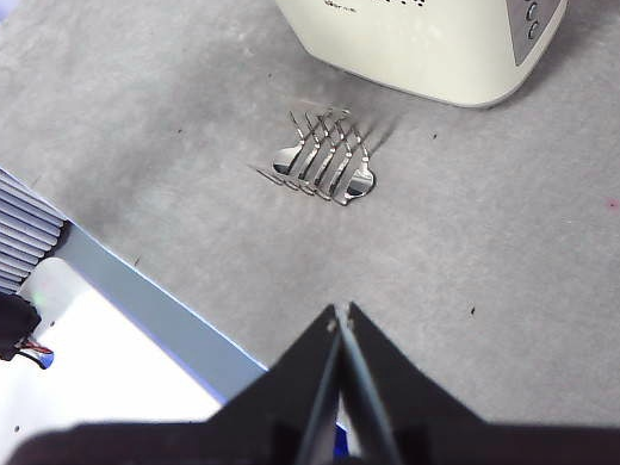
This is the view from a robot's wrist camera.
Q: Say the depth of the point at (x=110, y=12). Answer in millimeters. No need to be exact.
A: 771
Q: Of the point at (x=317, y=49) and the point at (x=345, y=379), which sits deeper in the scene?
A: point at (x=317, y=49)
Q: What distance is there between the point at (x=349, y=142) and the point at (x=132, y=180) in millimeters? No need to be exact.
A: 263
Q: How far does the camera sit from the point at (x=308, y=448) in millimeters? No need to be exact.
A: 82
